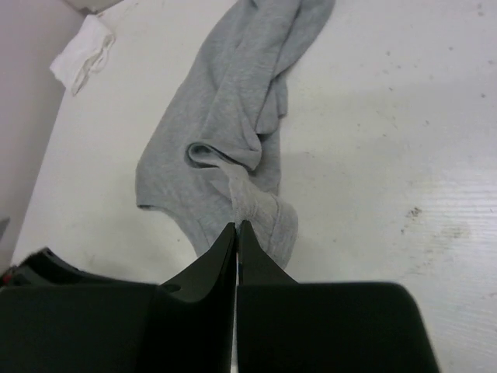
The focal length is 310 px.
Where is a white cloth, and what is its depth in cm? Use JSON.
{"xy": [81, 54], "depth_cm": 64.0}
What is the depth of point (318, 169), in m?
0.300
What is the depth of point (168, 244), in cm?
38.3
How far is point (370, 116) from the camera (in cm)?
28.7
